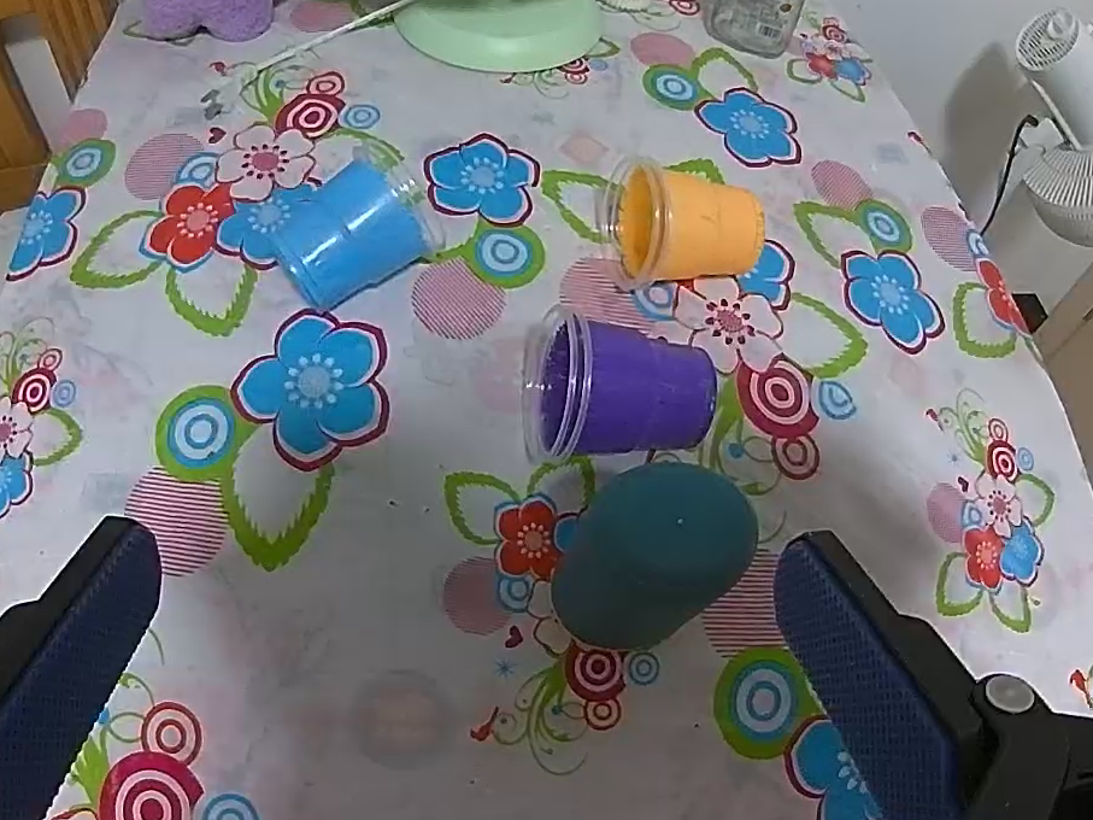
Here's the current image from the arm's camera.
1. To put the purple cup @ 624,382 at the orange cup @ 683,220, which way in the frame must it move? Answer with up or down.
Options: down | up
up
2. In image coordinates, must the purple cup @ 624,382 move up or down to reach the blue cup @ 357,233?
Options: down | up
up
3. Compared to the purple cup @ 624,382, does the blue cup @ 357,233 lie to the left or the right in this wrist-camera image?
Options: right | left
left
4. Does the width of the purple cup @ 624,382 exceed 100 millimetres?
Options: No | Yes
No
